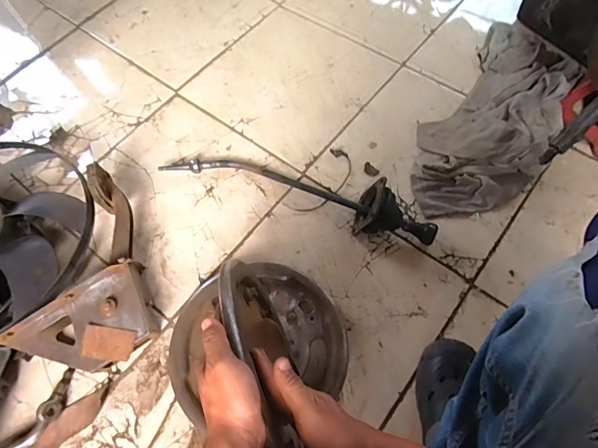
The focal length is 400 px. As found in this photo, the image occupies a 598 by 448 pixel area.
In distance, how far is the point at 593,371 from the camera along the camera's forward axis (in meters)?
0.312

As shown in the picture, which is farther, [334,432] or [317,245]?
[317,245]

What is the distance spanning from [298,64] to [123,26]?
47.2 cm

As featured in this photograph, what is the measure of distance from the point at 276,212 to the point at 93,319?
38.3 centimetres

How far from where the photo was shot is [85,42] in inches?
39.95

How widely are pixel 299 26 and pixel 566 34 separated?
24.04 inches

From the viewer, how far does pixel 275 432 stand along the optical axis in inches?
15.78

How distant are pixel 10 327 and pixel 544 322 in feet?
2.483

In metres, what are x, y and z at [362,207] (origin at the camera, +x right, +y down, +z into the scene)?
(0.125, -0.032, 0.790)

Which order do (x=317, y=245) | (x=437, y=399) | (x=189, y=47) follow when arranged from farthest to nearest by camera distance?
(x=189, y=47), (x=317, y=245), (x=437, y=399)

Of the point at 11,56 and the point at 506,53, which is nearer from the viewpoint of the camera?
the point at 506,53

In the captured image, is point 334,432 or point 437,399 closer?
point 334,432

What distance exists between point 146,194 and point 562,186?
85.9cm

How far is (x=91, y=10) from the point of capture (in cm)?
106.6

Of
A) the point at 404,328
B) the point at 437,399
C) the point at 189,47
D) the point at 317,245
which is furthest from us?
the point at 189,47

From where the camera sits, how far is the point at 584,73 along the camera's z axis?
853 millimetres

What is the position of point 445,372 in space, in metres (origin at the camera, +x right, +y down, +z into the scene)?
(0.228, 0.231, 0.622)

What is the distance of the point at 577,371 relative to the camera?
0.320 meters

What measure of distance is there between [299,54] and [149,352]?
2.448 feet

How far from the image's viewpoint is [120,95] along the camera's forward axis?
0.957 m

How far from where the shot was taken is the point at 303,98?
3.065 feet

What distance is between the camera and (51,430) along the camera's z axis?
65.1 centimetres

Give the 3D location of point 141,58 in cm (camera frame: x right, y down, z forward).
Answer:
(-39.2, -41.1, 99.2)
